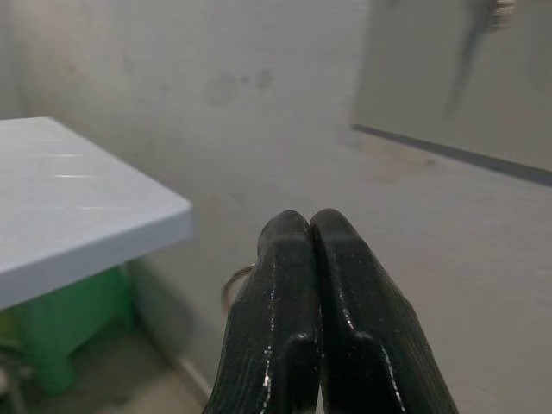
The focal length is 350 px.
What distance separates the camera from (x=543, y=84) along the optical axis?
0.244 m

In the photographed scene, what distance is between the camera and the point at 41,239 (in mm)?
381

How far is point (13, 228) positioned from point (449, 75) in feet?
1.573

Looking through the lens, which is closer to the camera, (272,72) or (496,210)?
(496,210)

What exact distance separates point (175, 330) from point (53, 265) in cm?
63.4

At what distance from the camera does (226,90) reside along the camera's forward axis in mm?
537

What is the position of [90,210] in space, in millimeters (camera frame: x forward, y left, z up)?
(448, 234, -6)

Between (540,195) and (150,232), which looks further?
(150,232)

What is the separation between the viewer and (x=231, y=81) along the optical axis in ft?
1.713

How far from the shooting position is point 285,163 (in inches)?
18.73

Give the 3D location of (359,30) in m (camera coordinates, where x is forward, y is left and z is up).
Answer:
(0.344, -0.087, 0.175)

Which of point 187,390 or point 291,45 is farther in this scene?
point 187,390

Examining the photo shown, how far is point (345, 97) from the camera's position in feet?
1.234

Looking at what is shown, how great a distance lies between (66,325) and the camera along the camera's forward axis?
36.75 inches

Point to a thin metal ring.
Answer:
(234,285)

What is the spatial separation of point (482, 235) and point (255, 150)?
0.320m

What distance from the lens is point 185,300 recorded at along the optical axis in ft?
2.773
